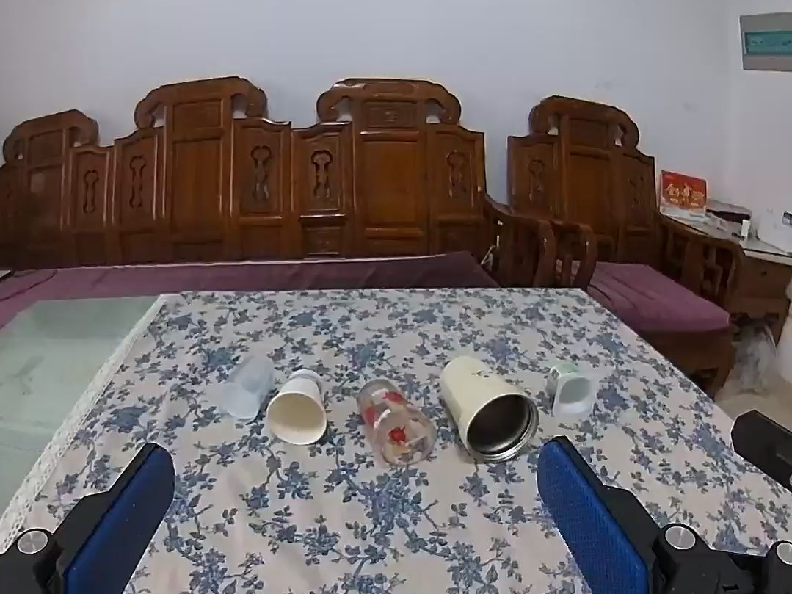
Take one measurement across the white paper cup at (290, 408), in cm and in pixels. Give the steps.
Physical size ≈ 6.8 cm
Opposite edges: (266, 412), (323, 404)
Apparent size = √((323 − 266)² + (412 − 404)²) = 58 px
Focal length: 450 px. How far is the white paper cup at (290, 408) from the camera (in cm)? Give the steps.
Depth = focal length × physical size ÷ apparent size = 450 × 6.8 ÷ 58 = 52.8 cm
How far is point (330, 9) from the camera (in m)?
1.385
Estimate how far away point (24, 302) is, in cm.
119.4
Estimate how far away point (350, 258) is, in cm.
155.8
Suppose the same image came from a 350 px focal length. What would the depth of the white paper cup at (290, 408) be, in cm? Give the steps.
Depth = focal length × physical size ÷ apparent size = 350 × 6.8 ÷ 58 = 41.0 cm
